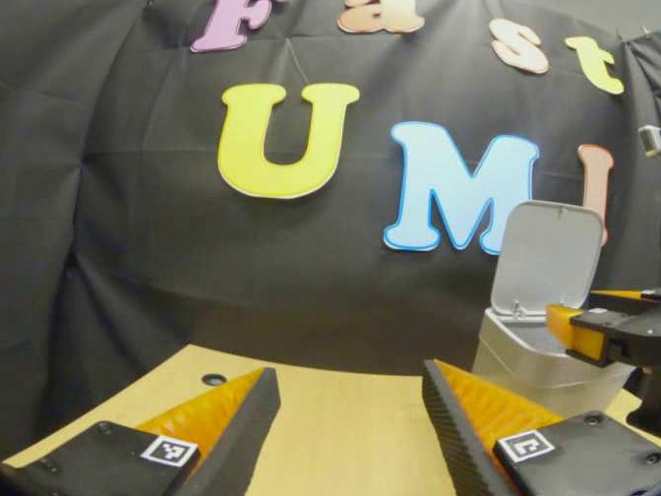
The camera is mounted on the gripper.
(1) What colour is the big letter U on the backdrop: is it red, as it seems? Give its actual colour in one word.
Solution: Yellow
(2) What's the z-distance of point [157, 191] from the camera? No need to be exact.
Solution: about 72 centimeters
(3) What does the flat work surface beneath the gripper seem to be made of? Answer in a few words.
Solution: Wood or wood-effect board
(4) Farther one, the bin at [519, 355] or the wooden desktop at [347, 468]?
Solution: the wooden desktop
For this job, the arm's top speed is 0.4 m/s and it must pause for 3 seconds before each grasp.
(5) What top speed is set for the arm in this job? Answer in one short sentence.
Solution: The arm's top speed is 0.4 m/s.
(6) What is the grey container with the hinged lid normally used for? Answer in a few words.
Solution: Holding rubbish or other items
